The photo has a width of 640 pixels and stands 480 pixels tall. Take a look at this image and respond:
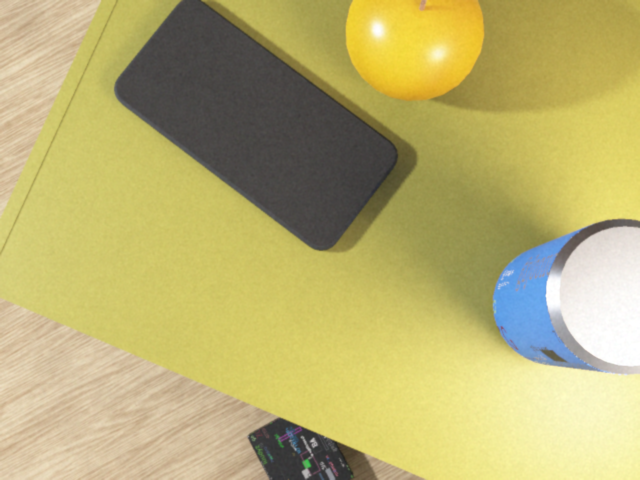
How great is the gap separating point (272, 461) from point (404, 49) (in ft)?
1.718

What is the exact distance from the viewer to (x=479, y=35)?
0.453m

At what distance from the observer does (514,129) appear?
498 millimetres

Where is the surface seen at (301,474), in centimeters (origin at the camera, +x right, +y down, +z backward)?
(-1.8, 22.7, -85.0)

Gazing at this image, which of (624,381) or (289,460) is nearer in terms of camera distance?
(624,381)

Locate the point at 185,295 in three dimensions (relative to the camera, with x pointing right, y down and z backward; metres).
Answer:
(-0.075, 0.031, -0.488)

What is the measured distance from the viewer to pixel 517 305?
1.392ft

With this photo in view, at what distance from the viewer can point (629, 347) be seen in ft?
1.194

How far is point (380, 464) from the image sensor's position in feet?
2.886

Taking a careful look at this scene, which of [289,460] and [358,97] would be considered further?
[289,460]

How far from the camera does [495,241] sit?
1.612 feet

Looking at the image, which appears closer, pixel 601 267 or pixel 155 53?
pixel 601 267

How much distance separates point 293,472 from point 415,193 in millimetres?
443

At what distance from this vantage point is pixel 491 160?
496mm

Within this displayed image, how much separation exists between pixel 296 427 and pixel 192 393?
0.114m

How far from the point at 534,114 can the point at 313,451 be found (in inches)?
18.38

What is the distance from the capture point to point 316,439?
33.60 inches
